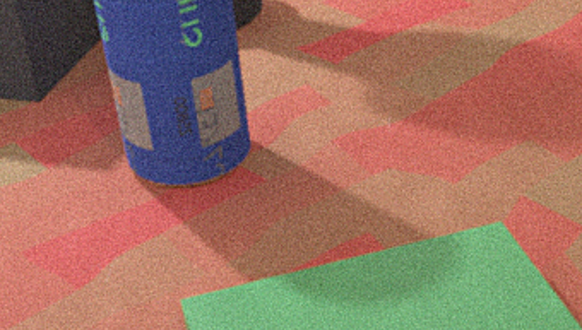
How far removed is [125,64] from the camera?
1.798ft

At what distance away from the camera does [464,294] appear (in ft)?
1.52

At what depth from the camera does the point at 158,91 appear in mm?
550

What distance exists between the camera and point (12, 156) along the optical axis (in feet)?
2.06

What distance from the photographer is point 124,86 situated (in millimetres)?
558

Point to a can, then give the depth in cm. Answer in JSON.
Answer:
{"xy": [172, 50], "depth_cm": 53.8}

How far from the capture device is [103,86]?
68.5cm
